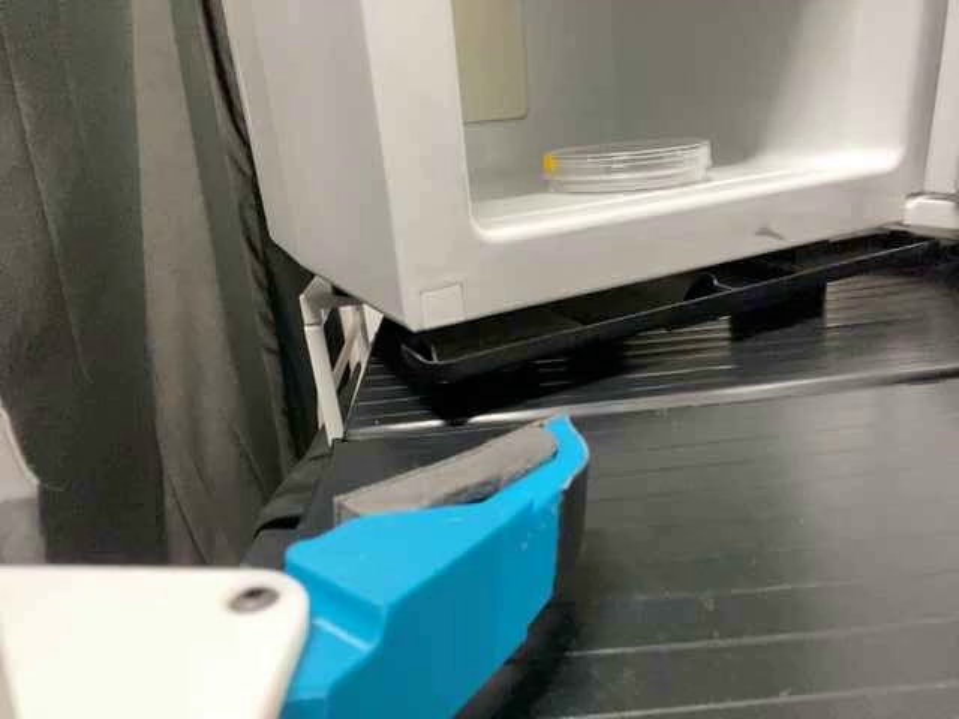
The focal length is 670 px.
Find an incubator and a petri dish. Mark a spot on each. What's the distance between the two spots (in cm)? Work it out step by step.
Incubator: at (375, 195), depth: about 27.3 cm
Petri dish: at (625, 164), depth: about 35.4 cm
Difference in the image plane: about 12.4 cm
Depth difference = 35.4 - 27.3 = 8.1 cm
Straight-line distance = sqrt(difference in the image plane^2 + depth difference^2) = sqrt(12.4^2 + 8.1^2) = 14.8 cm
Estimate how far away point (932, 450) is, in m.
0.225
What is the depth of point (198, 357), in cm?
80.7
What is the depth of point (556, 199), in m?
0.359
